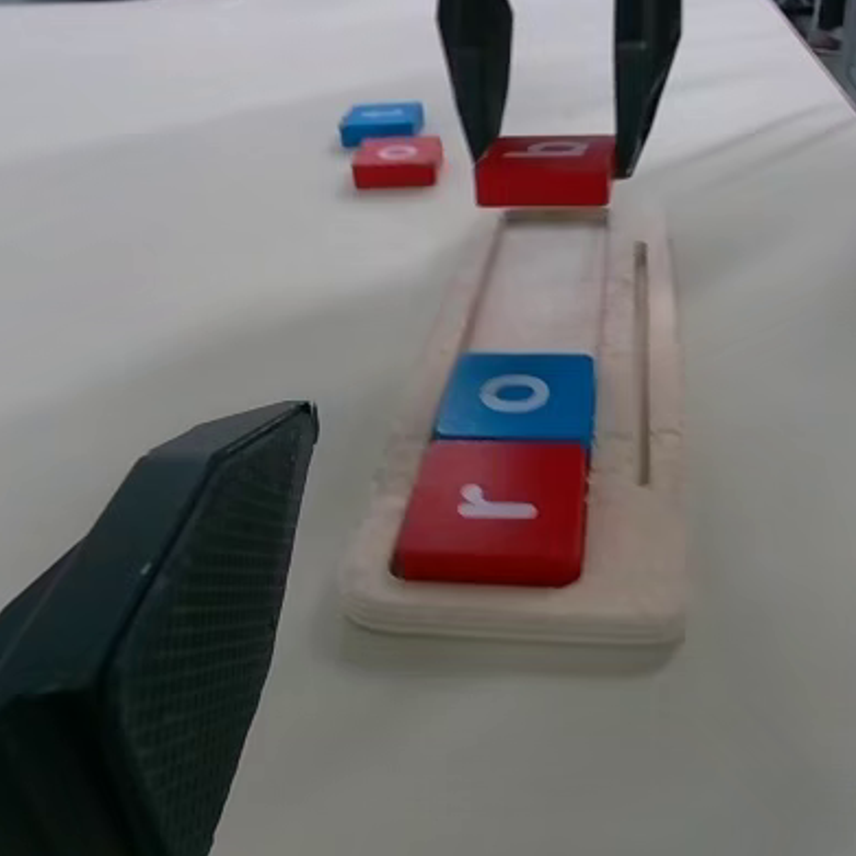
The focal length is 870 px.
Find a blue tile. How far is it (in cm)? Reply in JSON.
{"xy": [384, 121], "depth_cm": 35.2}
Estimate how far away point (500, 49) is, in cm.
23.8
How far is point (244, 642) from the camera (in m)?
0.08
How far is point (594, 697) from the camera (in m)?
0.14
